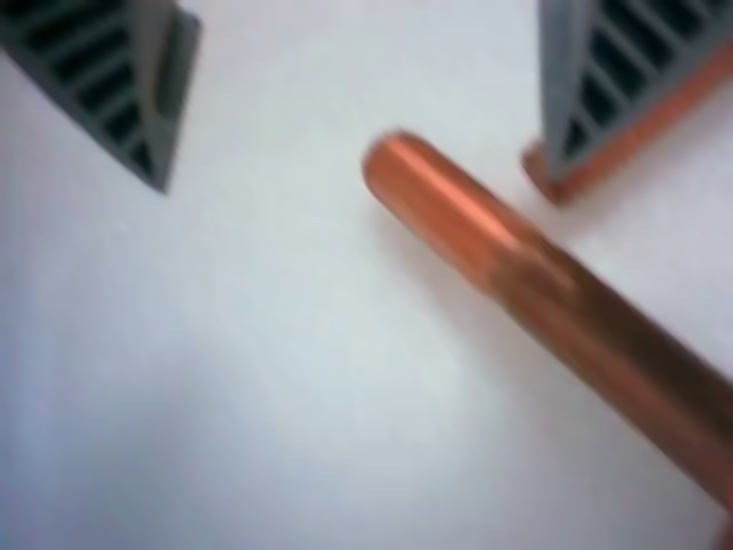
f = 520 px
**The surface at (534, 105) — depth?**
In camera coordinates, the surface at (534, 105) has a depth of 14.7 cm.

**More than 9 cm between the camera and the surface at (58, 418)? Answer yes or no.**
yes

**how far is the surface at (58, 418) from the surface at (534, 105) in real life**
The straight-line distance between the surface at (534, 105) and the surface at (58, 418) is 17.0 cm.

